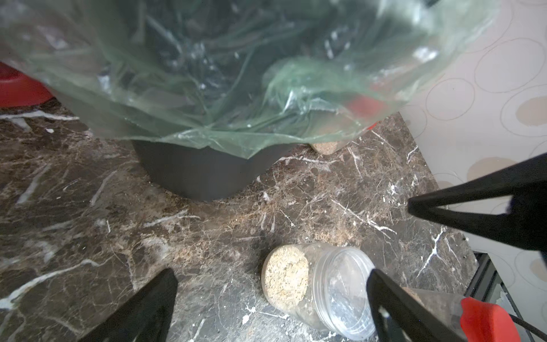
Measured directly from the gripper's fingertips, is the jar at <333, 307> at most 20 cm away?
1. Yes 2. No
-> 1.
Would moving right or moving left take the gripper away from the red lid at <487, 323>?
1. right 2. left
-> 2.
Would you say the red lid at <487, 323> is farther from the viewer than the jar at <333, 307>, or closer to the viewer?
1. closer 2. farther
-> 2.
